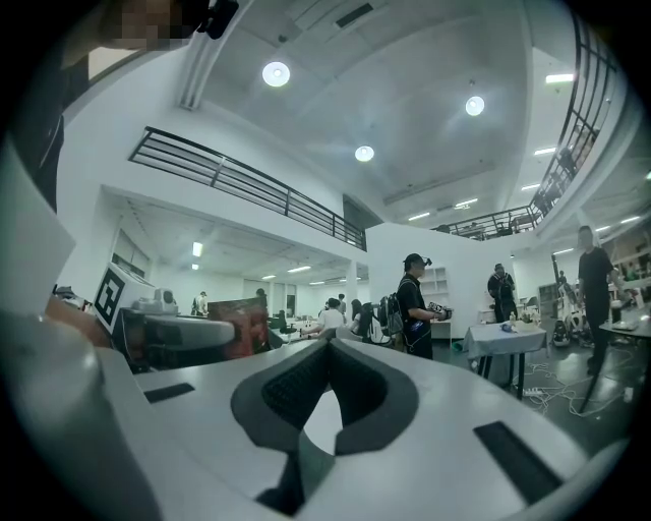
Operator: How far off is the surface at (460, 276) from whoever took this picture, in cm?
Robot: 337
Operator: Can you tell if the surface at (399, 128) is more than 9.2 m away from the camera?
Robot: No.
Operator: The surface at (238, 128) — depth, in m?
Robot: 3.00
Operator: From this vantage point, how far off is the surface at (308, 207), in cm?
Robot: 403
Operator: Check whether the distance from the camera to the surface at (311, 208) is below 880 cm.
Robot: Yes.
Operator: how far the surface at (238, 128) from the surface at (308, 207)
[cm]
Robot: 297
